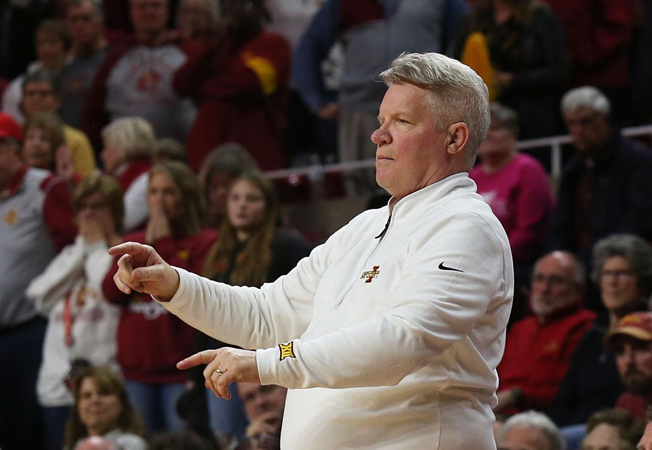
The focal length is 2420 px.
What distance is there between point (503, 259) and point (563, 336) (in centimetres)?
635

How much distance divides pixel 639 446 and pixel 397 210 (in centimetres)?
87

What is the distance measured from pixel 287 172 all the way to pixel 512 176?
2.74 m

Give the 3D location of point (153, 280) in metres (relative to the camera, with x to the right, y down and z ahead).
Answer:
(-0.44, 0.14, 6.09)

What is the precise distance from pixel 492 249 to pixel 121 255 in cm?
114

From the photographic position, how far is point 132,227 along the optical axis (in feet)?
47.6

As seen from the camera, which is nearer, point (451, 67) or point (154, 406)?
point (451, 67)

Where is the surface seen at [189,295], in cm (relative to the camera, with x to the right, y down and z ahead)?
(-35, 18, 622)

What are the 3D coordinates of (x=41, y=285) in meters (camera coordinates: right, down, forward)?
(-1.63, 0.35, 13.91)

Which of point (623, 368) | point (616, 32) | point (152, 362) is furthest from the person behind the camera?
point (616, 32)

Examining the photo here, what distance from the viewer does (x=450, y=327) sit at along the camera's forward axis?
5.52 metres

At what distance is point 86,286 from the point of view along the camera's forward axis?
13.7 metres

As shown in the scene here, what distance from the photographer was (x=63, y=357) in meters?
13.5

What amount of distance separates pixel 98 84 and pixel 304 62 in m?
1.72

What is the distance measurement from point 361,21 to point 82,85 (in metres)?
2.88

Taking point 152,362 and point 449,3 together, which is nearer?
point 152,362

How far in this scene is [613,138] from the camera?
13.6m

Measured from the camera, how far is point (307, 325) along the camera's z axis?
6.55 meters

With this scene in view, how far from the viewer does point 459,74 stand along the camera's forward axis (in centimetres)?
589

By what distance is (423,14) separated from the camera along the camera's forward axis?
15367 mm

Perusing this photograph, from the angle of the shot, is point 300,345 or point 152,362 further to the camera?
point 152,362

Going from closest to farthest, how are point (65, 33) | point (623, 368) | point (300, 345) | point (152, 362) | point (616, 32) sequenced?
1. point (300, 345)
2. point (623, 368)
3. point (152, 362)
4. point (616, 32)
5. point (65, 33)

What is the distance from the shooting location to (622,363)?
1087cm
